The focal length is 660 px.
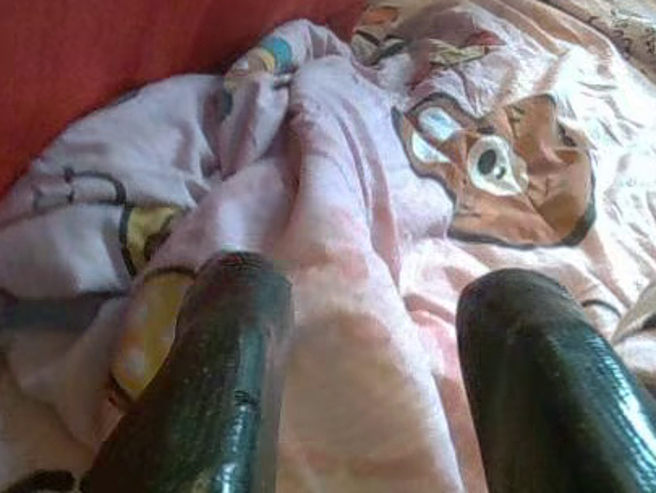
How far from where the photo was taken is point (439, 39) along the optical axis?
737 millimetres

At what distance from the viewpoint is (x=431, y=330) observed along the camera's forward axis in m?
0.347

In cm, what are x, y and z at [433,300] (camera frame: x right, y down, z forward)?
(5.9, 3.1, 37.1)

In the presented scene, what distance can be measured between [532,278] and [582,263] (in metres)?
0.371

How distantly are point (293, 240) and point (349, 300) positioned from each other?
0.138ft

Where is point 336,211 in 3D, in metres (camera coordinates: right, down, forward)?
(0.004, -0.017, 0.334)

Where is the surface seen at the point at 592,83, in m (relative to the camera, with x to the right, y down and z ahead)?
(0.257, -0.158, 0.637)

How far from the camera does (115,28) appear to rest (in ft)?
1.121

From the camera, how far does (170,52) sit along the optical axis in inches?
16.90

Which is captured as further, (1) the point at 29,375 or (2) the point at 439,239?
(2) the point at 439,239

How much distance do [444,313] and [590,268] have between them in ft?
0.429

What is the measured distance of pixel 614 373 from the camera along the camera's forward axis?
6.8cm

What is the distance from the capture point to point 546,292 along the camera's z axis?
0.295 feet

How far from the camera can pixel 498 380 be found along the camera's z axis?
86 millimetres

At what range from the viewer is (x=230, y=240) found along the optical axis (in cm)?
31.8

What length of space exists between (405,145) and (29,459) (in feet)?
1.032

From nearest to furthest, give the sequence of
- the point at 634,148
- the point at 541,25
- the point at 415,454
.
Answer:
the point at 415,454 < the point at 634,148 < the point at 541,25

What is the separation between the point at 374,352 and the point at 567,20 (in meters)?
0.608

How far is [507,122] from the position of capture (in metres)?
0.556

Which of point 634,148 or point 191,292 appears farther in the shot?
point 634,148

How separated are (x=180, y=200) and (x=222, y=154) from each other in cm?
5.6

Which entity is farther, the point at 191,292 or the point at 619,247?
the point at 619,247

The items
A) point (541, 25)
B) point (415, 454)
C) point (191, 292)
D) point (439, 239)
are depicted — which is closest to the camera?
point (191, 292)
